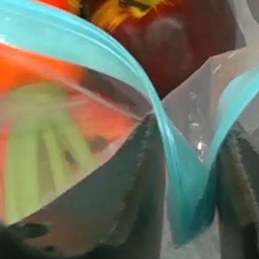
1. depth from camera for the dark maroon fruit located at <180, 27>
(Unit: mm)
Around 227 mm.
2. What is the depth value of the spot at pixel <249, 161>? (Unit: mm)
Around 108 mm.
3. I wonder if the spot at pixel <217, 255> is further away from the camera than the spot at pixel <111, 196>. Yes or no?
Yes.
4. What's the distance from my viewpoint to the spot at pixel <142, 206>? (Unit: mm)
Around 95 mm.
5. The spot at pixel <97, 12> is how far from the camera? (Unit: mm)
Around 243 mm.
6. Estimate the true distance between the spot at pixel <4, 22> and the dark maroon fruit located at <180, 27>. (Unit: mm)
Around 101 mm.
